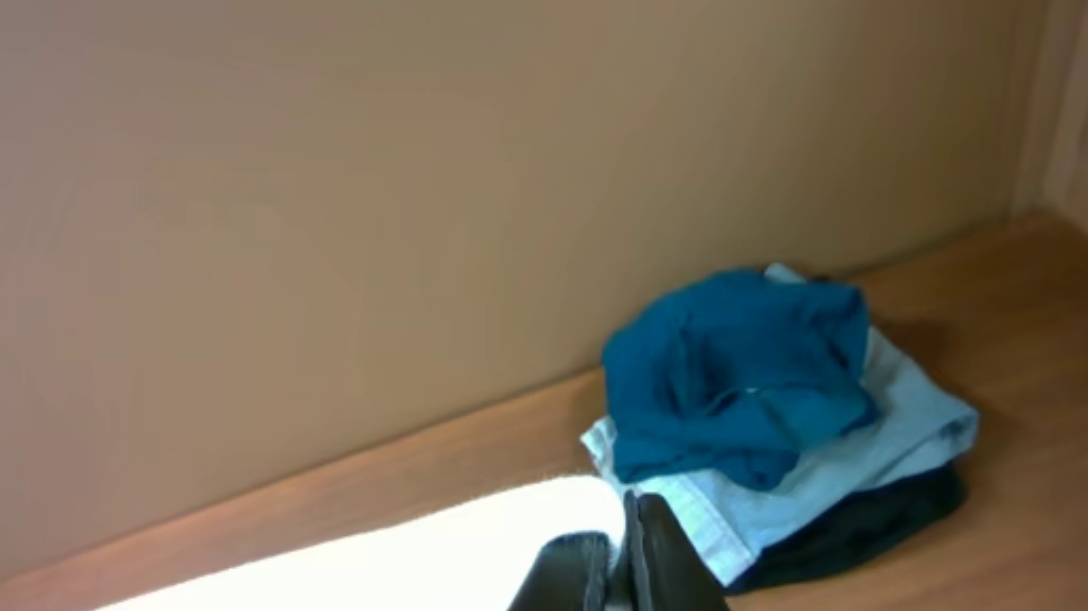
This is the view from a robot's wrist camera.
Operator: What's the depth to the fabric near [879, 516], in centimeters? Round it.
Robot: 55
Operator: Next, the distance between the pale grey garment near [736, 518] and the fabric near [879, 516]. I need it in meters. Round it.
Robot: 0.11
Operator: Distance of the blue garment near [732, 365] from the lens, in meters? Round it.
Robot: 0.61
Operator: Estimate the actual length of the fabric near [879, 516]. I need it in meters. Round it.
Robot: 0.20
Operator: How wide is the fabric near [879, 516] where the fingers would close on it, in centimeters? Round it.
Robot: 5
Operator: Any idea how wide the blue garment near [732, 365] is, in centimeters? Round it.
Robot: 23
